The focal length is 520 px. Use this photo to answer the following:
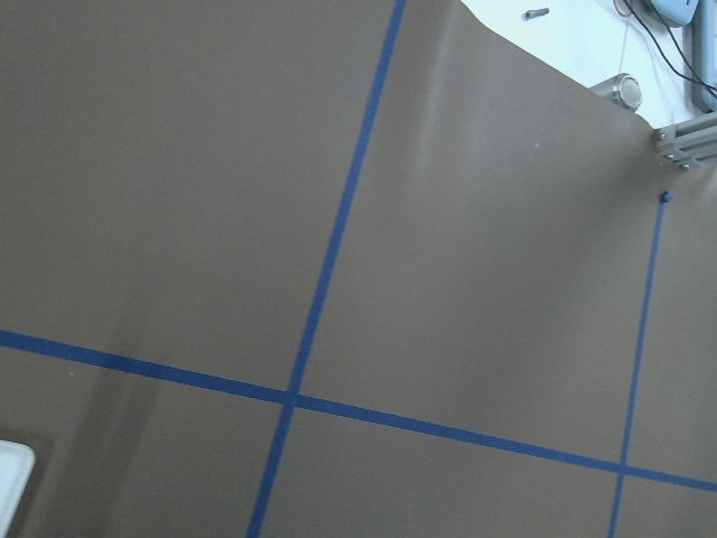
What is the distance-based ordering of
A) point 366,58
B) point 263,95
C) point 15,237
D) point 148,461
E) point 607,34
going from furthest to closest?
point 607,34 → point 366,58 → point 263,95 → point 148,461 → point 15,237

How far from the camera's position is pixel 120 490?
362mm

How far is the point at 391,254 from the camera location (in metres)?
0.469

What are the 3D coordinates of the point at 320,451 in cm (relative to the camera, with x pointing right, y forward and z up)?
(-3.1, 42.8, -14.7)

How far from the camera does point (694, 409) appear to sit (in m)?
0.637

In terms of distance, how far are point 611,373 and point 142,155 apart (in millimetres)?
521

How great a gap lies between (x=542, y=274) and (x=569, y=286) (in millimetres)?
40

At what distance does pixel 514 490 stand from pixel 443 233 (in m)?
0.262

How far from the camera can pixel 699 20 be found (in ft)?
2.737

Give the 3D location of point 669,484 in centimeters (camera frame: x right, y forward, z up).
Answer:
(36.5, 61.0, -25.0)

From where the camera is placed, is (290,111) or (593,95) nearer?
(290,111)

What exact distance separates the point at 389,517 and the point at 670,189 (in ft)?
1.683

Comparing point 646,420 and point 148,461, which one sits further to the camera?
point 646,420

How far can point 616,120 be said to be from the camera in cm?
60.8

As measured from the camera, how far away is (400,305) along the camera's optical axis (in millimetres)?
469

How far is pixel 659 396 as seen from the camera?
0.612 meters

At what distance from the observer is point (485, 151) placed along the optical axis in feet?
1.713

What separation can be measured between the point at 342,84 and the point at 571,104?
0.915 feet

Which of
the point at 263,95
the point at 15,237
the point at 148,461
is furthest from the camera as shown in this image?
the point at 263,95

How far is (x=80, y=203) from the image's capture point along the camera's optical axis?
364 millimetres

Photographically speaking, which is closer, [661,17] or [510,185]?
[510,185]

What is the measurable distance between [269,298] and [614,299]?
399 mm

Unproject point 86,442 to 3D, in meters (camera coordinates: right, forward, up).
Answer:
(-0.186, 0.355, -0.116)
